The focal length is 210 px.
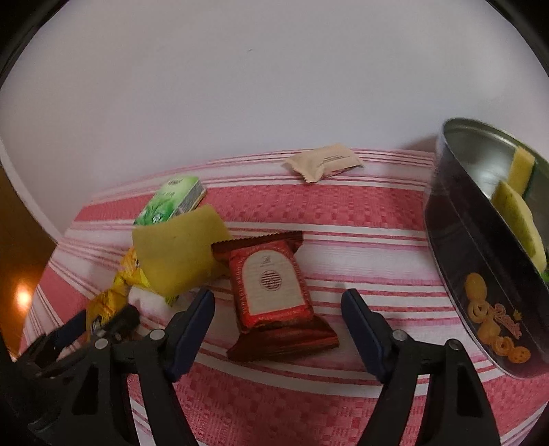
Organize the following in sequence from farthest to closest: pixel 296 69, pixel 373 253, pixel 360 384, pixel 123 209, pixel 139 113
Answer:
pixel 123 209 → pixel 139 113 → pixel 296 69 → pixel 373 253 → pixel 360 384

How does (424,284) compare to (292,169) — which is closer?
(424,284)

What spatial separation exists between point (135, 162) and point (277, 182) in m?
0.28

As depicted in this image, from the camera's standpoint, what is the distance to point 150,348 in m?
0.06

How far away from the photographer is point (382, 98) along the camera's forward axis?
0.626ft

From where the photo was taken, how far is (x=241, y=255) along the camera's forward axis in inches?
5.19

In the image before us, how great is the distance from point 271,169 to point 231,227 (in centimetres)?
9.9

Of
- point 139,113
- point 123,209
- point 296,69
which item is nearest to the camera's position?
point 296,69

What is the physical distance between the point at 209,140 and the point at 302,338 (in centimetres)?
27.5

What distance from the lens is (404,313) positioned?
11.9 centimetres

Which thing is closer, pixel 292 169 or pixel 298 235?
pixel 298 235

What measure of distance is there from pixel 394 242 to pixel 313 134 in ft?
0.56

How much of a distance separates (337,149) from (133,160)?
34.8cm

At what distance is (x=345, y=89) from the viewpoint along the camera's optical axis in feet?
0.63

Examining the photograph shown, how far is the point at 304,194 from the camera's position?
0.21 m

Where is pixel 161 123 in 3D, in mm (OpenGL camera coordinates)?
(-176, 165, -249)

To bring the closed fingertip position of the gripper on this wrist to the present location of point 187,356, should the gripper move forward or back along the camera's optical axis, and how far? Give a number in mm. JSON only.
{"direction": "back", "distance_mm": 58}

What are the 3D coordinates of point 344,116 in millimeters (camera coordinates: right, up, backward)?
(80, 143, -220)

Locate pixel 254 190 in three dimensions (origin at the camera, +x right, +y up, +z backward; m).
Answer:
(-0.027, 0.049, -0.232)

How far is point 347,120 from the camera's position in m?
0.22

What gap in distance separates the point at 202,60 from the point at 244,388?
0.32 meters

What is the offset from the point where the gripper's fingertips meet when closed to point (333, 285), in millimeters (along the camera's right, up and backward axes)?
(38, 0, -15)

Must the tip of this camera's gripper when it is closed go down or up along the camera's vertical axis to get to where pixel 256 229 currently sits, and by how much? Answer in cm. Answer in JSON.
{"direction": "up", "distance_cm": 4.1}

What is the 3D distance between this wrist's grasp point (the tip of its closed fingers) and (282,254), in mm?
24

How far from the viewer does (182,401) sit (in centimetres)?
10.1

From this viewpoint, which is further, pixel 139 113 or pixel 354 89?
pixel 139 113

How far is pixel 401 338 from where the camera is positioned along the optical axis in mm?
68
